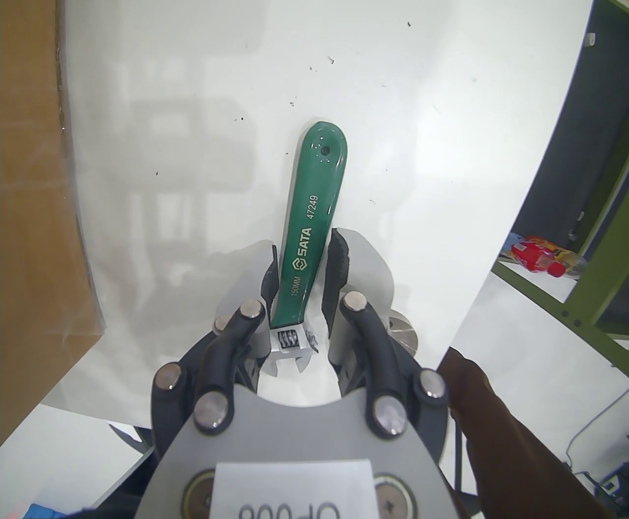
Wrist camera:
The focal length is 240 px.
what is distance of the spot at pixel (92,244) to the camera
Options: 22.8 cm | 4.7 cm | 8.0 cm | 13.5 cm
13.5 cm

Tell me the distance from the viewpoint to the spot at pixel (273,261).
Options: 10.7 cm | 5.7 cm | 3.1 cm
10.7 cm

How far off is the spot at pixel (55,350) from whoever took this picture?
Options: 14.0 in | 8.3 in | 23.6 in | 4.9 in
4.9 in

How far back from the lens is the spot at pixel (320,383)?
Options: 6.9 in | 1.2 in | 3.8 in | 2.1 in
6.9 in

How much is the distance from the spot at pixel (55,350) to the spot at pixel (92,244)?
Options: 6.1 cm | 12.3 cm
6.1 cm

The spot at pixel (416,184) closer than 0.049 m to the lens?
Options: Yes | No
No

